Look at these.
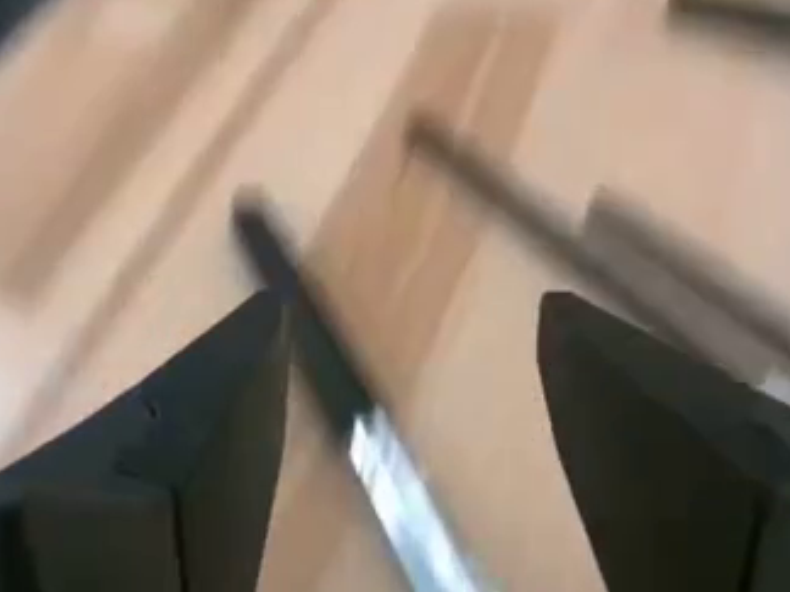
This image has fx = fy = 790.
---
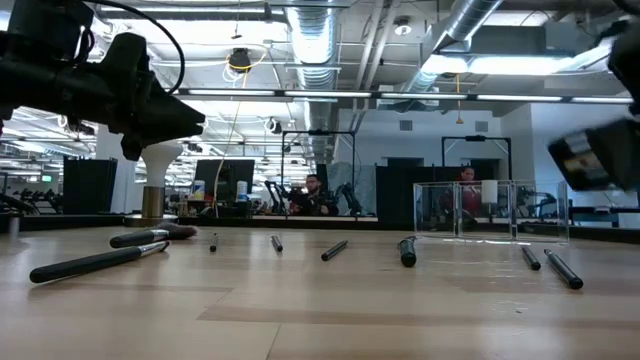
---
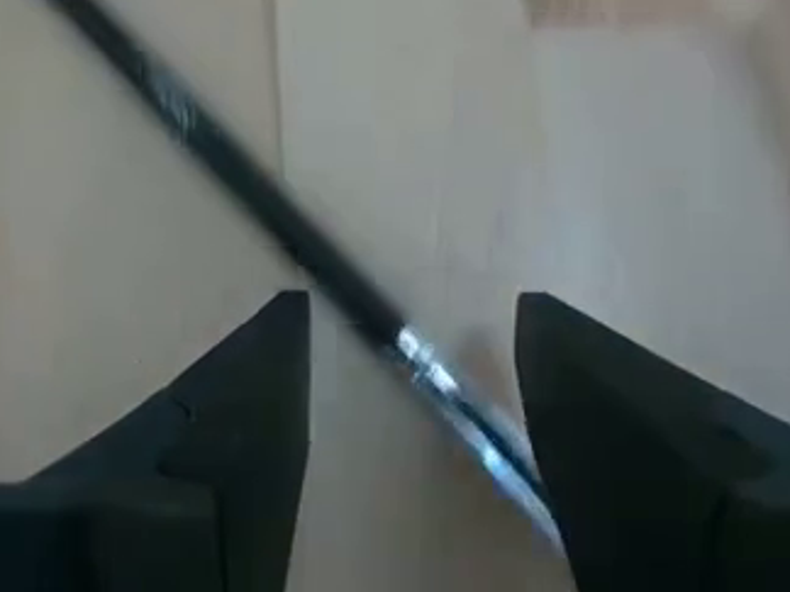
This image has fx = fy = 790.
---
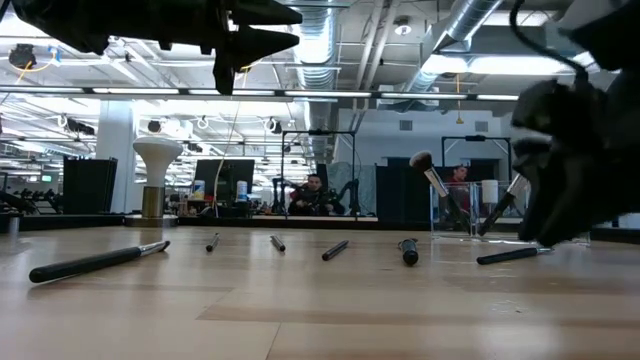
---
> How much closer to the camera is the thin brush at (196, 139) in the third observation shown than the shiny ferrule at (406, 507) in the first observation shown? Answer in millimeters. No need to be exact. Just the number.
22
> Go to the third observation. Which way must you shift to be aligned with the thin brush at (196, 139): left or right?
left
